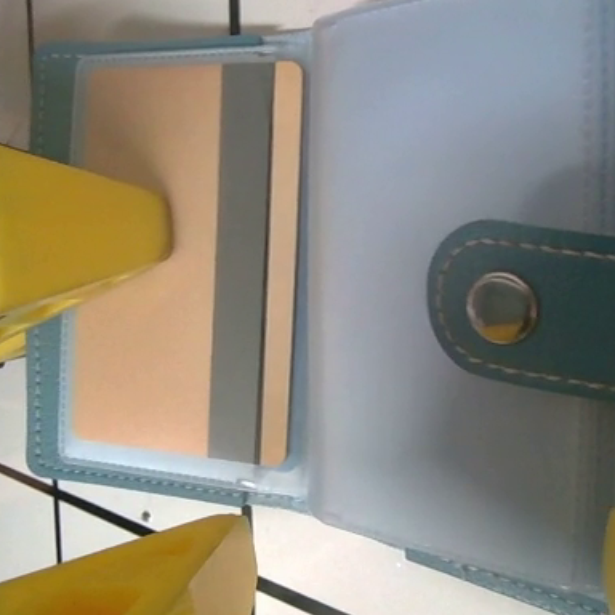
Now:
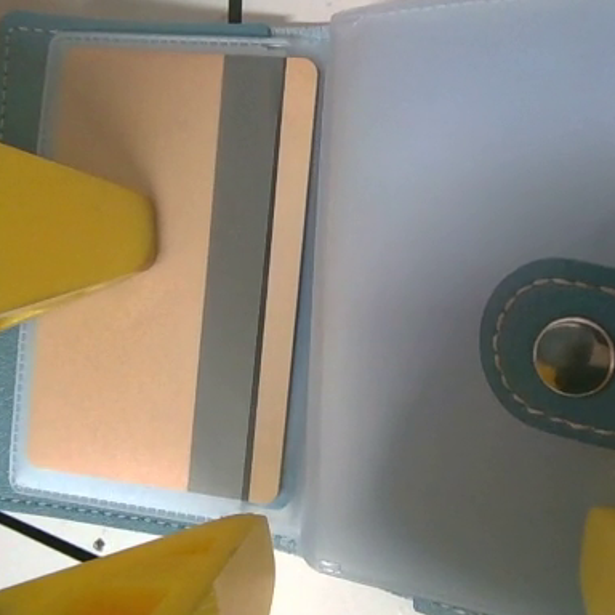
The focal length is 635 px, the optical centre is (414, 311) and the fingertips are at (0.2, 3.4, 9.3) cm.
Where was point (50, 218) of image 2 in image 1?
[78, 217]
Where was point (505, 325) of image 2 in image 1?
[444, 285]
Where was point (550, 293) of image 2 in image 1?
[479, 253]
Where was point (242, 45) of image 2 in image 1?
[237, 54]
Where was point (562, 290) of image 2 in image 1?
[489, 249]
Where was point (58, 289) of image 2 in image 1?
[88, 278]
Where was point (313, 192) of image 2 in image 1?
[304, 180]
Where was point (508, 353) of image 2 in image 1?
[449, 309]
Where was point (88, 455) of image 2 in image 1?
[124, 428]
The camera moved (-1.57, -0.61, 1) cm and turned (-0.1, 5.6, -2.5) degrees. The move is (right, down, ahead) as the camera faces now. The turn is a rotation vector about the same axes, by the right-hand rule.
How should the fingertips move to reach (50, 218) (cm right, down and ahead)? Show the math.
Match in image 1: (78, 217)
Lens distortion: small
Without the rotation = (78, 217) rotated by (0.1, -5.6, 2.5) degrees = (-1, 193)
Shift in x = -1 - 50 = -51 px
Pixels from centre = -1 - 414 = -415 px
Depth = (focal length × move right - pixels from centre × move ahead) / shift = (635 × (-1.57) - (-415) × 1) / (-51) = (-996.95 - (-415)) / (-51) = -581.95 / (-51) = 11.4 cm
Right of the camera = (x - centre x) × depth / focal length = (50 - 414) × 11.4 / 635 = -6.5 cm
Down from the camera = (y - centre y) × depth / focal length = (218 - 311) × 11.4 / 635 = -1.7 cm
Offset = (right, down, depth) - fingertips = (-6.5, -1.7, 11.4) - (0.2, 3.4, 9.3) = (-6.7, -5.1, 2.1) cm
Would closing now pinch that exact spot? no
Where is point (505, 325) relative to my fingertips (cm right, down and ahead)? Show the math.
Match in image 1: (444, 285)
Lens distortion: small
Without the rotation = (444, 285) rotated by (0.1, -5.6, 2.5) degrees = (383, 284)
Shift in x = 383 - 505 = -122 px
Pixels from centre = 383 - 414 = -31 px
Depth = (focal length × move right - pixels from centre × move ahead) / shift = (635 × (-1.57) - (-31) × 1) / (-122) = (-996.95 - (-31)) / (-122) = -965.95 / (-122) = 7.9 cm
Right of the camera = (x - centre x) × depth / focal length = (505 - 414) × 7.9 / 635 = 1.1 cm
Down from the camera = (y - centre y) × depth / focal length = (325 - 311) × 7.9 / 635 = 0.2 cm
Offset = (right, down, depth) - fingertips = (1.1, 0.2, 7.9) - (0.2, 3.4, 9.3) = (0.9, -3.2, -1.4) cm
Would closing now pinch that exact spot? no
